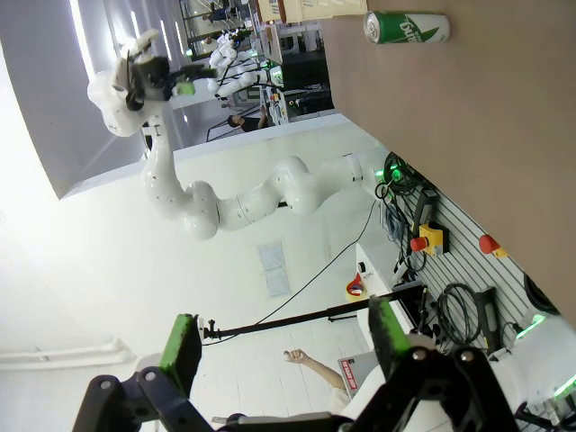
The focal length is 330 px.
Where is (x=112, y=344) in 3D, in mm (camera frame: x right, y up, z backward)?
(-1797, -1249, -2806)

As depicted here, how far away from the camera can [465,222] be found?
0.74 meters

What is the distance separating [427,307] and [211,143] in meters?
1.75

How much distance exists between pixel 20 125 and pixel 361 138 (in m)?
2.43

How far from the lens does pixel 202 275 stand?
2.54 metres

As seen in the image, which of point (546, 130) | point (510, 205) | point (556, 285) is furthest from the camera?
point (510, 205)

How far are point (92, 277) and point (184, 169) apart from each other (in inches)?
51.82

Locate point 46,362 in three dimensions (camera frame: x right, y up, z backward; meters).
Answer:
(-2.934, -1.703, -2.868)

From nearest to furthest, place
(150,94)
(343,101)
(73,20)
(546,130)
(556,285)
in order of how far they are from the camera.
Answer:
(546,130) < (556,285) < (150,94) < (343,101) < (73,20)

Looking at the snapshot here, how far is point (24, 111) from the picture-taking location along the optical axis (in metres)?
1.65

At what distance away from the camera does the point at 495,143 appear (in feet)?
1.30

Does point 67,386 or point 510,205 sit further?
point 67,386

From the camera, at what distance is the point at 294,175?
0.98 metres

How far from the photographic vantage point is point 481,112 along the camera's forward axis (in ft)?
1.34

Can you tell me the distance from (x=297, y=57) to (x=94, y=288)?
300.8 centimetres

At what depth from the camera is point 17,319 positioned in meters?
2.49

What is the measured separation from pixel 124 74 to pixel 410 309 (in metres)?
1.10

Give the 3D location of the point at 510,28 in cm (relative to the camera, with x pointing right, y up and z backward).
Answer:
(28.1, 24.4, -28.3)

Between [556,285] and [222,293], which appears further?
[222,293]

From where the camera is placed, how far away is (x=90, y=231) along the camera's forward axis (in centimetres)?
215.7

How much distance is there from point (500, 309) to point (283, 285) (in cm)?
220.2

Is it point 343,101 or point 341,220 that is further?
point 341,220

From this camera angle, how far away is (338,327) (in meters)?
3.23
